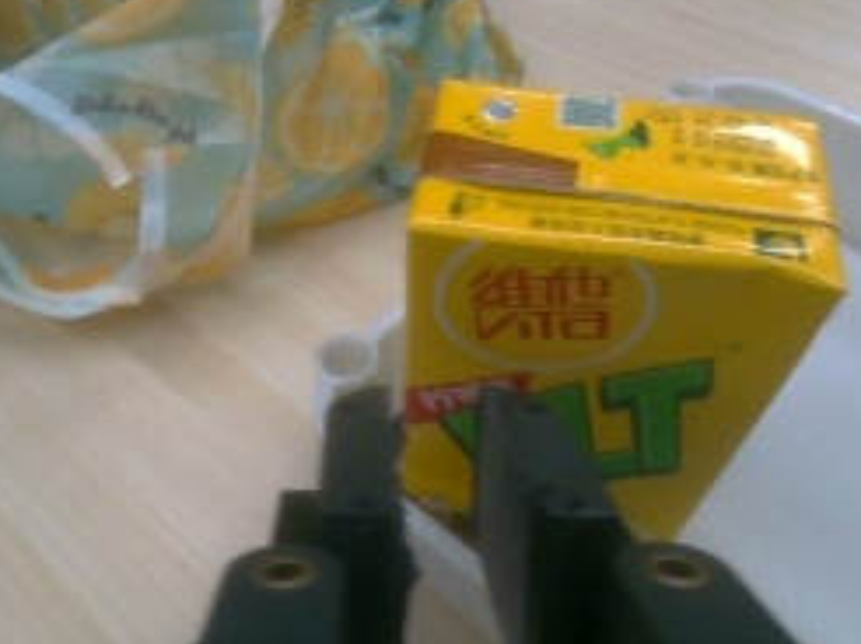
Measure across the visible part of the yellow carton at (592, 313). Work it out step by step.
Actual span ≈ 6.1 cm
Opposite edges: (406, 295), (814, 335)
Span in pixels = √((814 - 406)² + (335 - 295)²) = 410 px
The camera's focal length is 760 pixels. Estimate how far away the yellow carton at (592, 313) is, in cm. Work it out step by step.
Depth = focal length · actual span / span in pixels = 760 · 6.1 / 410 = 11.3 cm
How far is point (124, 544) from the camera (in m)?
0.204
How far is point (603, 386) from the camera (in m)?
0.132
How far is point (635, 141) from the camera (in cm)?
12.2
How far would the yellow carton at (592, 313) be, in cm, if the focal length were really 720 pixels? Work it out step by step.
Depth = focal length · actual span / span in pixels = 720 · 6.1 / 410 = 10.7 cm
